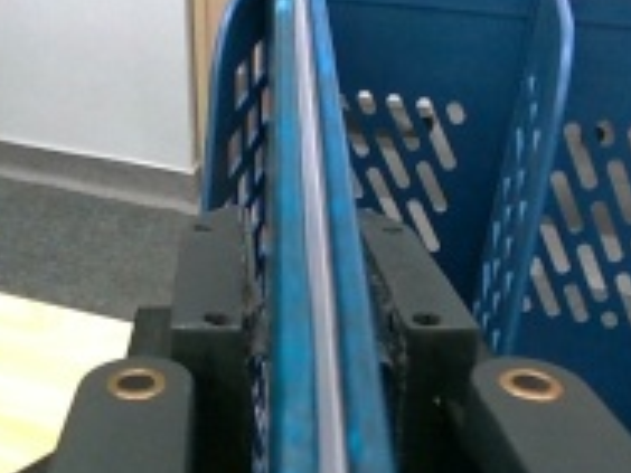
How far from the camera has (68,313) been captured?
0.482m

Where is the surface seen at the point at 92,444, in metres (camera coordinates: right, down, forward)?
(-0.019, 0.017, 0.059)

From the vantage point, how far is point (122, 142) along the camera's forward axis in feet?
5.395

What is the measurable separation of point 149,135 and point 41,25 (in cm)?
33.2

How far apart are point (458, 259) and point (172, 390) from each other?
0.807 ft

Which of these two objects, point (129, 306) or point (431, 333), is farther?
point (129, 306)

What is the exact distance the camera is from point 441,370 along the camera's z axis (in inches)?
3.09

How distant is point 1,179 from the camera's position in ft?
5.637

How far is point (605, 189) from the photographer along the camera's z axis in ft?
0.896

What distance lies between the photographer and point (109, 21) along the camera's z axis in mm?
1471

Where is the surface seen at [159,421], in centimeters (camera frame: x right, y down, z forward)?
(-1.4, 1.6, 6.2)

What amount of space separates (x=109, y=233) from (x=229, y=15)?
144.6 centimetres

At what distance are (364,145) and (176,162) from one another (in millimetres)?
1407

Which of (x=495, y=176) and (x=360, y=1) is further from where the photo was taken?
(x=495, y=176)

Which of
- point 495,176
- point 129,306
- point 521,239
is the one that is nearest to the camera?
point 521,239

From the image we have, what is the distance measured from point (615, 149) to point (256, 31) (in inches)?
5.29

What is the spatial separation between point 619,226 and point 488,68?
0.078 meters

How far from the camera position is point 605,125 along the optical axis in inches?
10.27

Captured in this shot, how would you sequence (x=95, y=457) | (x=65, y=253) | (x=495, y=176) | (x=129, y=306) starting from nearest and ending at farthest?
(x=95, y=457)
(x=495, y=176)
(x=129, y=306)
(x=65, y=253)

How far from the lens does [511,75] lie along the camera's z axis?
0.840ft

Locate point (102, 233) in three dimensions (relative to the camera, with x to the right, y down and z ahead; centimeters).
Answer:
(-47.0, -0.7, 156.2)

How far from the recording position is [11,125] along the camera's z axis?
1692mm
